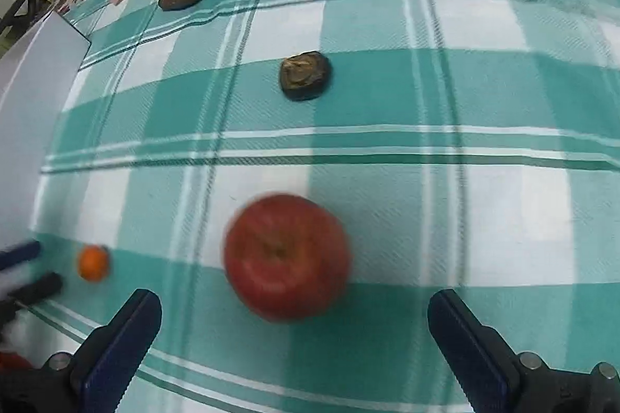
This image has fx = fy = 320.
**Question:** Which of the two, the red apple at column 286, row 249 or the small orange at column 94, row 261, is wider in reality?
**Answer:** red apple

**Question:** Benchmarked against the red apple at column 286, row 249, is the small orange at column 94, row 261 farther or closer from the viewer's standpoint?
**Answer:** farther

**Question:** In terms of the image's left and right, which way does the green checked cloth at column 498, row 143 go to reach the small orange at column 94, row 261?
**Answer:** left

